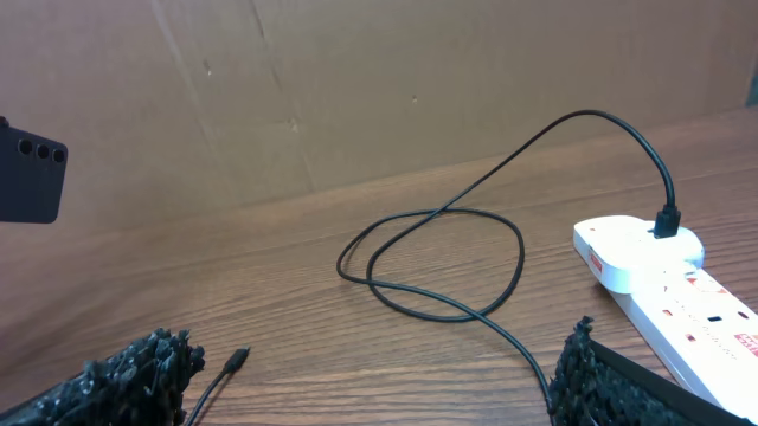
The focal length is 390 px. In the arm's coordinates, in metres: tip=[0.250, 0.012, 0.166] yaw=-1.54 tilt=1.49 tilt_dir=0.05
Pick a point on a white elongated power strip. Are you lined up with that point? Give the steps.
White elongated power strip: pixel (695, 324)
Spot straight below the gripper: below the picture
Offset right in the picture ≈ 0.179 m
Offset up in the picture ≈ 0.117 m
Picture right, in the arm's axes = (cos(yaw), sin(yaw)) = (cos(-1.54), sin(-1.54)) = (0.031, -1.000)
Picture up, in the arm's axes = (-sin(yaw), cos(yaw)) = (1.000, 0.031)
Move = offset right × picture right + offset up × picture up = 0.179 × (0.031, -1.000) + 0.117 × (1.000, 0.031) = (0.123, -0.175) m
Goal = tip + move = (0.250, 0.012) + (0.123, -0.175) = (0.373, -0.163) m
Distance to move = √(0.123² + (-0.175)²) = 0.214 m
Lined up (within 0.02 m)? 0.214 ≥ 0.02, so no
